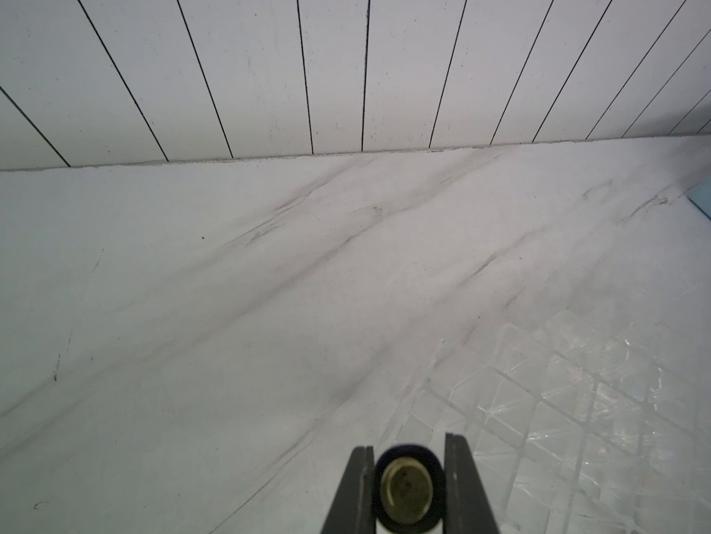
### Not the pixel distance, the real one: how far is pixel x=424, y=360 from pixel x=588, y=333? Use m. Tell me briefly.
Straight-line distance, pixel x=424, y=360 to pixel x=588, y=333: 0.136 m.

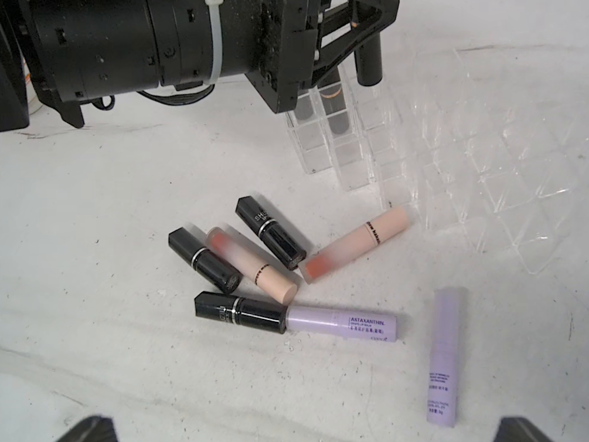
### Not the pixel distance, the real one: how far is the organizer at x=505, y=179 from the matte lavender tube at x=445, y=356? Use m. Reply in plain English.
Straight-line distance, the organizer at x=505, y=179 to the matte lavender tube at x=445, y=356: 0.144 m.

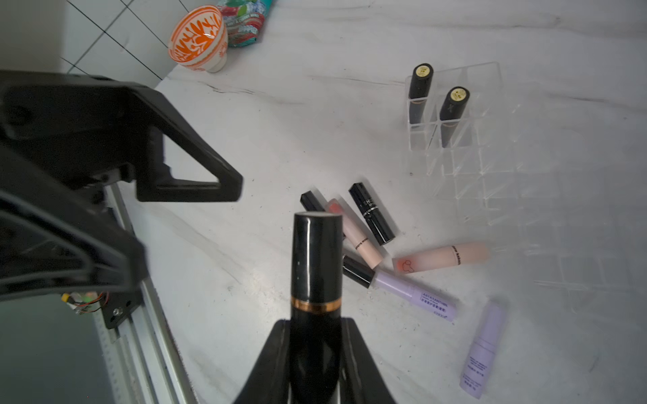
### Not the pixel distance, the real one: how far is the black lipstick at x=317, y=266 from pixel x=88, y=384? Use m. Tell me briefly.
Straight-line distance, the black lipstick at x=317, y=266 to pixel x=88, y=384: 0.498 m.

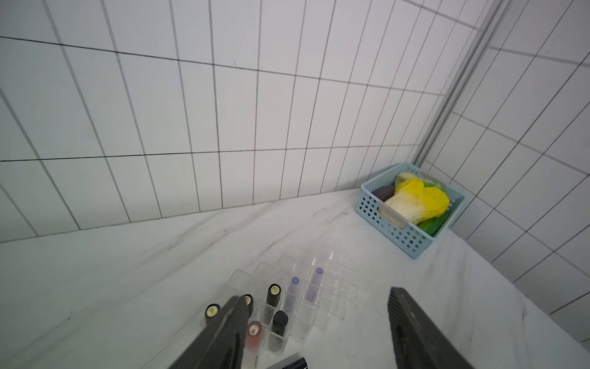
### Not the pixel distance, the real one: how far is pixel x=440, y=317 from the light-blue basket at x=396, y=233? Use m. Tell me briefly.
Straight-line distance, pixel x=440, y=317 to the light-blue basket at x=396, y=233: 0.168 m.

